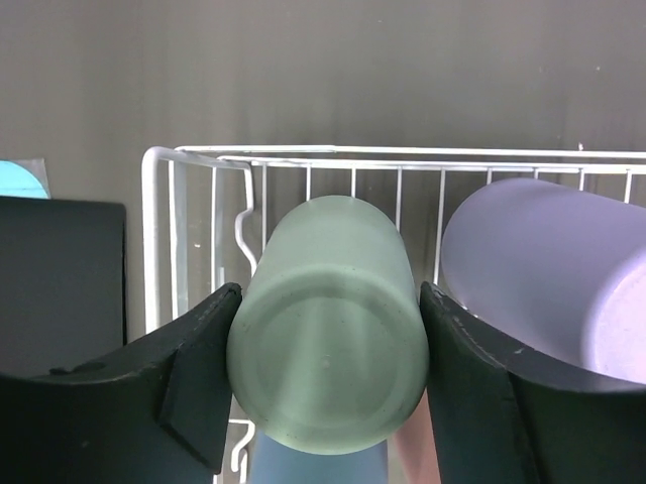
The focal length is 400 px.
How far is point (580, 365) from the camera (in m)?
0.114
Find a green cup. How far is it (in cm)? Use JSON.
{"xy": [328, 347], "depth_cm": 10.9}
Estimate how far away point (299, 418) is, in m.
0.112
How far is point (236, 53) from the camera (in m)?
0.266
